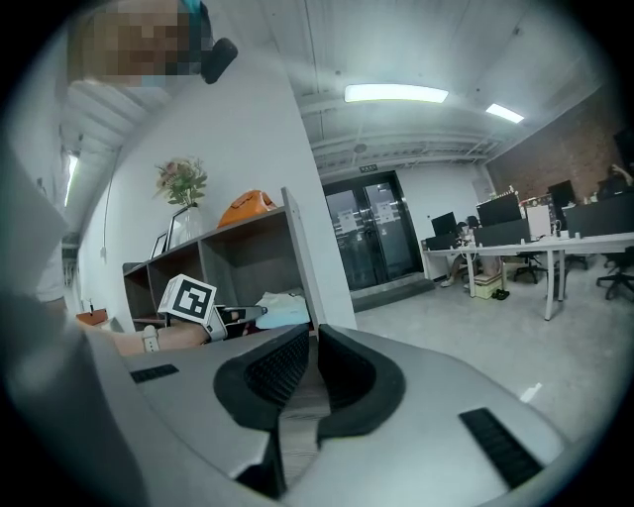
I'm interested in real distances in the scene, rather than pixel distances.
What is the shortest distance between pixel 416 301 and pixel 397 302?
1.196ft

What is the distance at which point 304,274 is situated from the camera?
30.9 cm

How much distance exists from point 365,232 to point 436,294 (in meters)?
1.893

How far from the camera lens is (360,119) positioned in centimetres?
164.7

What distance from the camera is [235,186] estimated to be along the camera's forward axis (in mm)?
477

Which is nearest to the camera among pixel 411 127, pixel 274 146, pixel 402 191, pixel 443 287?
pixel 274 146

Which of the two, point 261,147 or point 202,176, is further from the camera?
point 261,147

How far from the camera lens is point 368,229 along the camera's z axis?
3.095 meters

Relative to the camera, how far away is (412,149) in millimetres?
2446

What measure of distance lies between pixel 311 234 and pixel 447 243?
2829 millimetres

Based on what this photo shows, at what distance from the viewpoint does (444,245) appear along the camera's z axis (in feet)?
7.157

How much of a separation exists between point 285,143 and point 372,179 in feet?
10.689

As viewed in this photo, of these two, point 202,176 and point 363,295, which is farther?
point 363,295

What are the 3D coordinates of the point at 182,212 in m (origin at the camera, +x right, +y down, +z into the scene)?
(-0.563, -0.166, 0.499)

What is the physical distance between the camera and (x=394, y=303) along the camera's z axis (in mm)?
2635

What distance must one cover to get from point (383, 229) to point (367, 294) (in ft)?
4.776

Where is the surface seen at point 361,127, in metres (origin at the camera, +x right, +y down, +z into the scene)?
(0.668, -1.846, 1.794)

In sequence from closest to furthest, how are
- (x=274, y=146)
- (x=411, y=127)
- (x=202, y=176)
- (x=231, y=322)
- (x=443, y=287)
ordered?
(x=231, y=322), (x=202, y=176), (x=274, y=146), (x=411, y=127), (x=443, y=287)

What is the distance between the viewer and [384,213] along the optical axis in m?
3.092

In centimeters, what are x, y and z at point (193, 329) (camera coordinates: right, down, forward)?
(-18.7, 11.9, 17.6)

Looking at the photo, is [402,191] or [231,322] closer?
[231,322]

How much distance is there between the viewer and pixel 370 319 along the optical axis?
7.682ft

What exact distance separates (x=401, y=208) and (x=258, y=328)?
3629 millimetres
